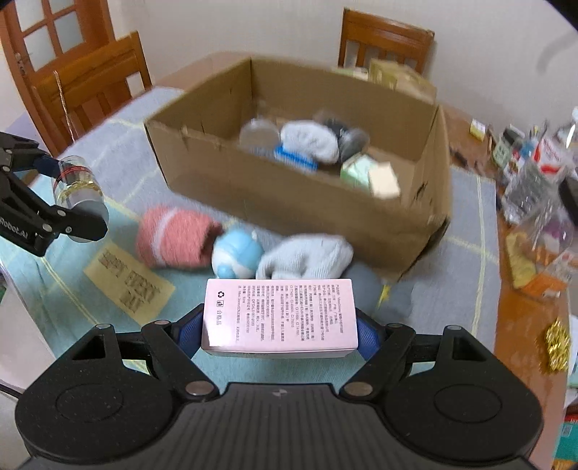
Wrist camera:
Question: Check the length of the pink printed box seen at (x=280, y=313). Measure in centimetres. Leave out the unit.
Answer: 6.9

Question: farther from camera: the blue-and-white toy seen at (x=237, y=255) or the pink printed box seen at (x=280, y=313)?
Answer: blue-and-white toy

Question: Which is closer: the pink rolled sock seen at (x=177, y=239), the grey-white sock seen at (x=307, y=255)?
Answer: grey-white sock

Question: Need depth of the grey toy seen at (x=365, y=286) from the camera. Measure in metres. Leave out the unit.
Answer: 0.207

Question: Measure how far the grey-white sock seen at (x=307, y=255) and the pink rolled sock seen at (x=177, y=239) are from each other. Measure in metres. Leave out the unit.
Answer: 0.119

